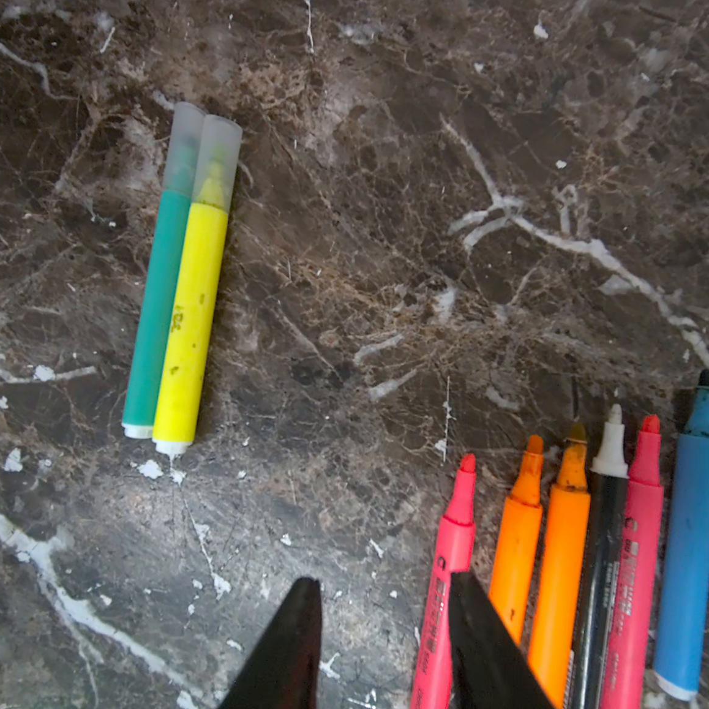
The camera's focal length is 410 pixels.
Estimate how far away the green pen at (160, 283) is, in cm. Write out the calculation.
Physical span ≈ 13.4 cm
Edge pixels: (135, 438), (191, 105)
Span in pixels = √((191 - 135)² + (438 - 105)²) = 338 px
Distance from the camera = focal length · physical span / span in pixels = 410 · 13.4 / 338 = 16.3 cm
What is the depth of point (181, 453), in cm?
17.5
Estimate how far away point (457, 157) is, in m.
0.184
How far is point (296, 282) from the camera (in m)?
0.185
